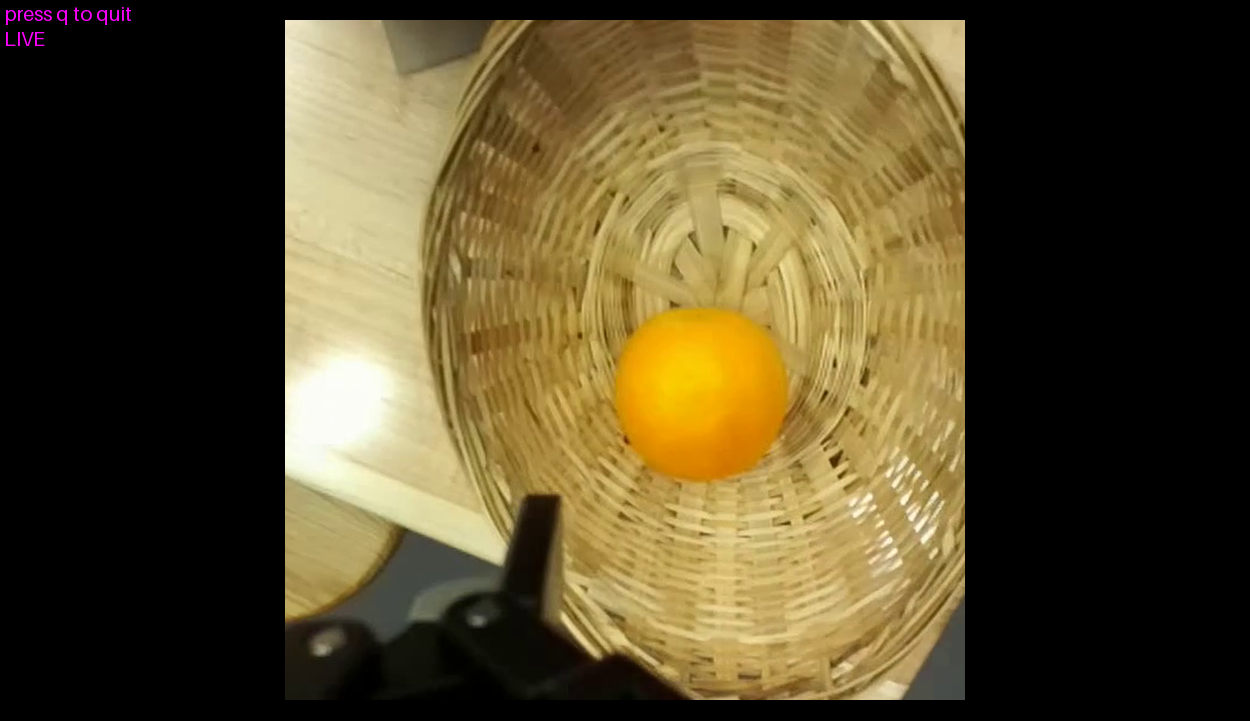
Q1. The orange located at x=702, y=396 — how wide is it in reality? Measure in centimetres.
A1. 5.5 cm

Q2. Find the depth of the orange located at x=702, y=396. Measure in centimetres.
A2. 25.0 cm

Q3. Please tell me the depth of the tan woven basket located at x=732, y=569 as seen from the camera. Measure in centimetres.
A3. 29.7 cm

